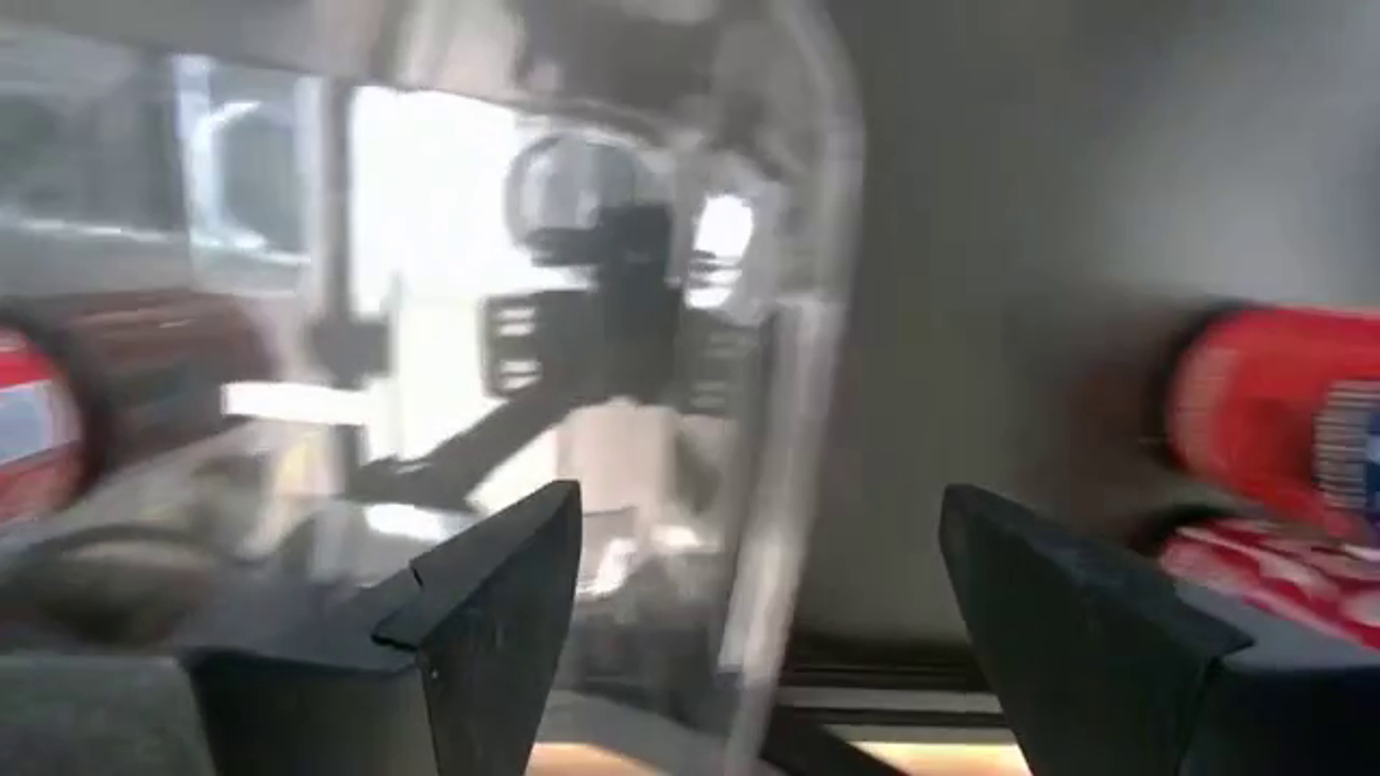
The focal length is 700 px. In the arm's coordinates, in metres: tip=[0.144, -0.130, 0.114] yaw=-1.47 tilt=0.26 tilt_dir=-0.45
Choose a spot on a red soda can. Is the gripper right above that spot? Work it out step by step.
Red soda can: at (1273, 563)
Spot straight below the gripper: (682, 412)
Offset right in the picture ≈ 0.172 m
Offset up in the picture ≈ -0.044 m
Picture right, in the arm's axes = (cos(yaw), sin(yaw)) = (cos(-1.47), sin(-1.47)) = (0.101, -0.995)
Picture up, in the arm's axes = (-sin(yaw), cos(yaw)) = (0.995, 0.101)
Move = offset right * picture right + offset up * picture up = 0.172 * (0.101, -0.995) + (-0.044) * (0.995, 0.101) = (-0.026, -0.176) m
New position = tip + move = (0.144, -0.130) + (-0.026, -0.176) = (0.118, -0.306) m
Length of the move = sqrt((-0.026)^2 + (-0.176)^2) = 0.178 m
Lined up (within 0.02 m)? 0.178 >= 0.02, so no
